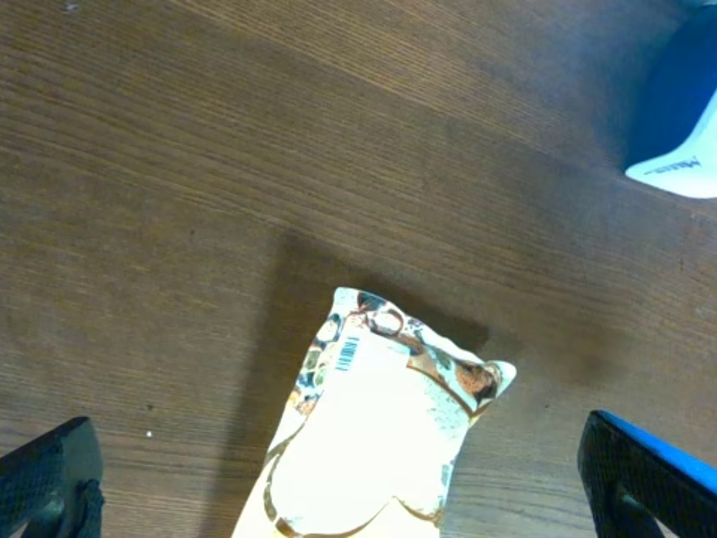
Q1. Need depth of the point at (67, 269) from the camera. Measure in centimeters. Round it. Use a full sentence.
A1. Measured from the camera, the point at (67, 269) is 26 cm away.

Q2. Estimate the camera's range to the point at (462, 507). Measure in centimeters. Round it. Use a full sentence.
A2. The point at (462, 507) appears at a camera distance of 36 cm.

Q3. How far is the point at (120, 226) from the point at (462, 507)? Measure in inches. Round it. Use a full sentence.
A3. The distance separating the point at (120, 226) and the point at (462, 507) is roughly 12 in.

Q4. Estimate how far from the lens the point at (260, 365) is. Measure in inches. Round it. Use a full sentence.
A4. The range from the camera to the point at (260, 365) is 12 in.

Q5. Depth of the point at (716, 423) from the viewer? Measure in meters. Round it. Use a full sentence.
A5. The point at (716, 423) sits 0.43 m from the camera.

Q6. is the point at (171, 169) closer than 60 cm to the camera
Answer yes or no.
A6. yes

